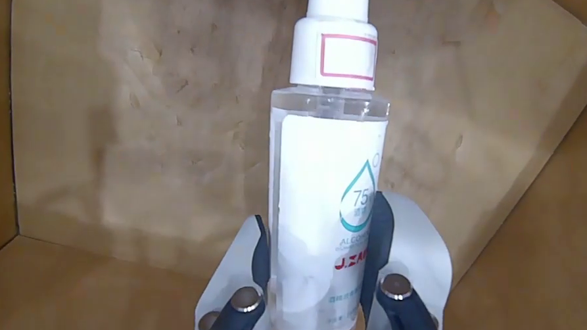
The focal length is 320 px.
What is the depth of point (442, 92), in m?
0.165
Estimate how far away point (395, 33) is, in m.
0.148
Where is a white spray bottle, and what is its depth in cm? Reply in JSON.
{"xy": [329, 120], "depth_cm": 8.7}
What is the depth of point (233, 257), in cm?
10.1
